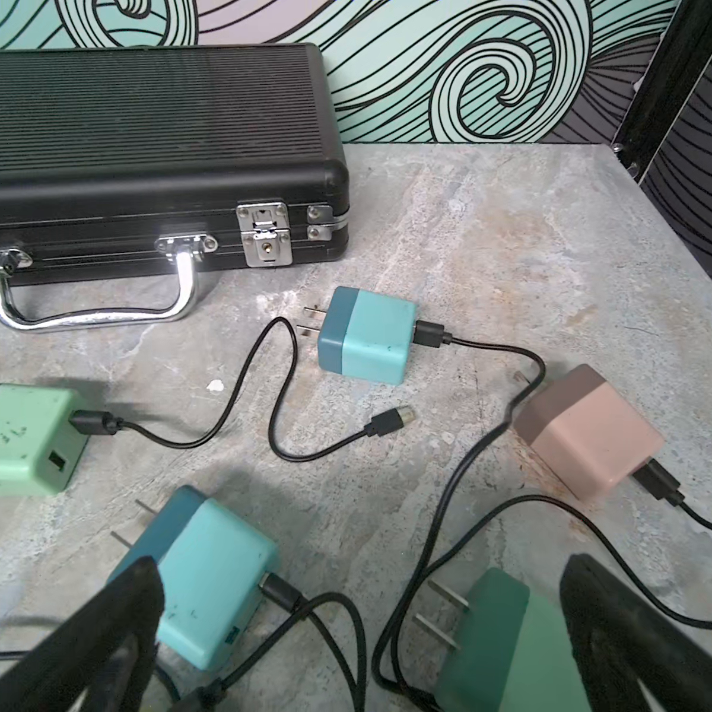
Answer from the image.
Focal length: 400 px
**Question:** Tell me the gap between the fingertips and the beige adapter.
**Answer:** around 129 mm

